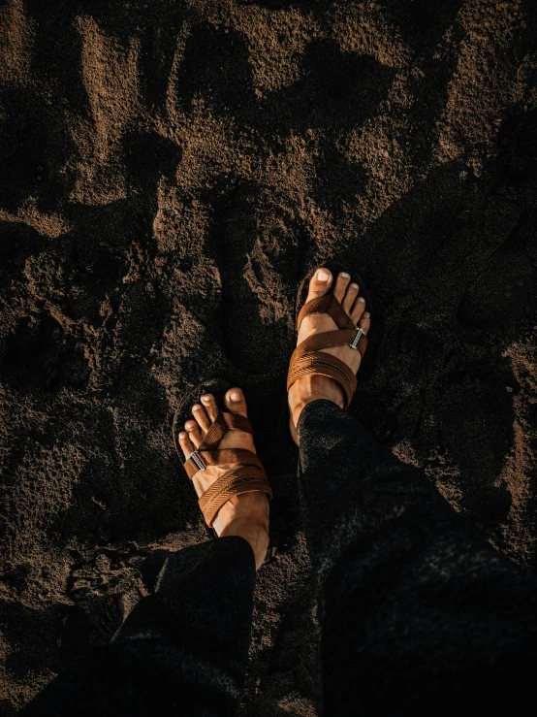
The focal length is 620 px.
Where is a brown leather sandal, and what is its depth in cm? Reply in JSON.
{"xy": [218, 456], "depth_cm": 81.5}
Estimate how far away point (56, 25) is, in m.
0.75
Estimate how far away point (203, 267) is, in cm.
80.1
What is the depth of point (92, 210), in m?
0.79
